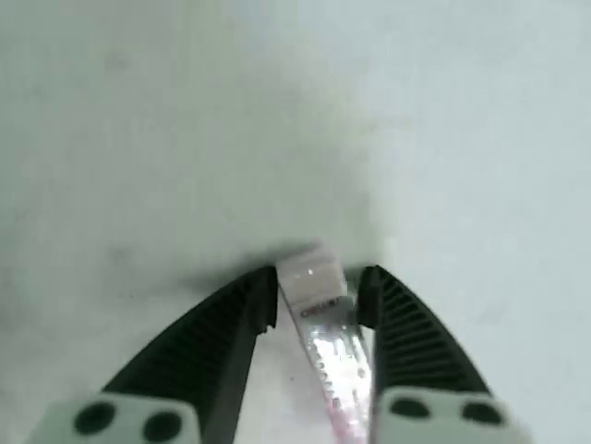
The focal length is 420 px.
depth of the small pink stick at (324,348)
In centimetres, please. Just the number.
12.0
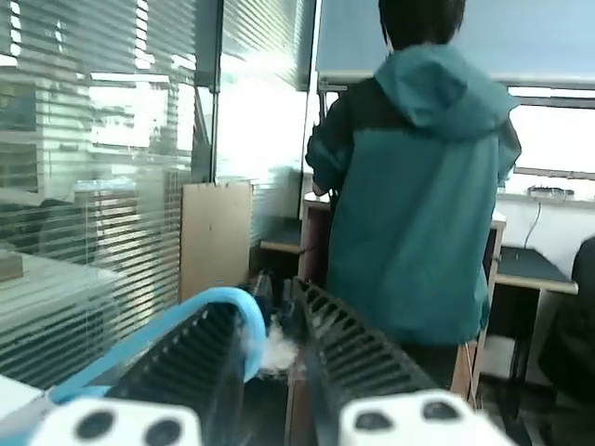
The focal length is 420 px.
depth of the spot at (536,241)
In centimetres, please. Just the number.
217.9
